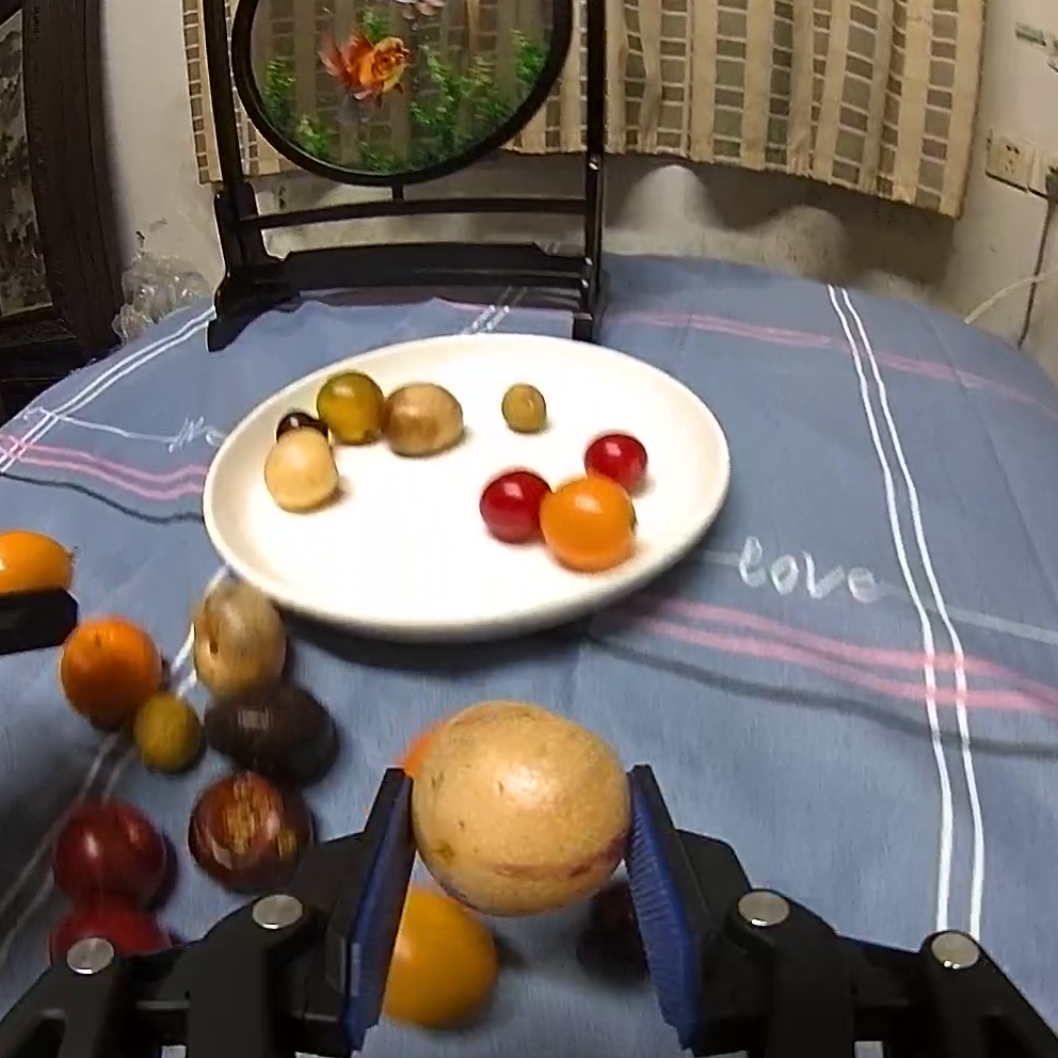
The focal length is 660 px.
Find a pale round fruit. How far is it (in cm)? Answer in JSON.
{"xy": [523, 807], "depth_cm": 10.1}
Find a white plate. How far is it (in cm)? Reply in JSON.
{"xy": [404, 562], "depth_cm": 28.7}
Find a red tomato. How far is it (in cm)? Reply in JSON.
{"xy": [108, 850], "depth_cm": 16.0}
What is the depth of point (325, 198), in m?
1.111
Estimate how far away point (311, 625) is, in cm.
26.6
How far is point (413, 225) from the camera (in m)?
1.112
